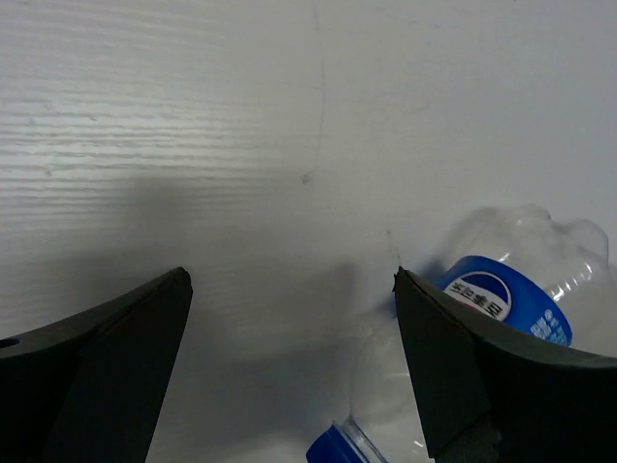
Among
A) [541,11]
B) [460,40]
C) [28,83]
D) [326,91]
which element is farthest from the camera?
[541,11]

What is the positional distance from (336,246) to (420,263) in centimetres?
5.0

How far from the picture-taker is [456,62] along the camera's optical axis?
19.3 cm

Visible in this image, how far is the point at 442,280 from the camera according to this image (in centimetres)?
18.5

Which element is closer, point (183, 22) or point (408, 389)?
point (183, 22)

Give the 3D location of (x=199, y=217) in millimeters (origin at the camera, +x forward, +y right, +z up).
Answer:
(151, -43, 5)

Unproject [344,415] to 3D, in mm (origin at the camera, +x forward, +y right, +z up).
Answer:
(186, 18, -91)

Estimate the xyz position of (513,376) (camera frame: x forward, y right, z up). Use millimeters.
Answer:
(64, 35, -25)

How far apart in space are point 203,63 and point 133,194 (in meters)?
0.056

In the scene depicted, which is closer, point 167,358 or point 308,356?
point 167,358

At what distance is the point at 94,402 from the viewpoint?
0.084 meters

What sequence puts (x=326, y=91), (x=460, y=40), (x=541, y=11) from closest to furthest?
(x=326, y=91), (x=460, y=40), (x=541, y=11)

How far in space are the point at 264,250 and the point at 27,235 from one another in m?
0.085

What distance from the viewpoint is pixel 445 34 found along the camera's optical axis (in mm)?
188

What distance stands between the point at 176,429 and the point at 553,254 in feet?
0.761

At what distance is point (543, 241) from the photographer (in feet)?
0.757

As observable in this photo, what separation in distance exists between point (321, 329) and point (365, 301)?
0.084 feet

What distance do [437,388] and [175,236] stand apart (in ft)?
0.347

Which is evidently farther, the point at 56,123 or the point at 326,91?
the point at 326,91

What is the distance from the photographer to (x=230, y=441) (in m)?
0.164

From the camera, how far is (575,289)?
241 millimetres

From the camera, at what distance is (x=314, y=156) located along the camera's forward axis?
167 millimetres

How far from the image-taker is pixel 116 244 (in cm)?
14.0
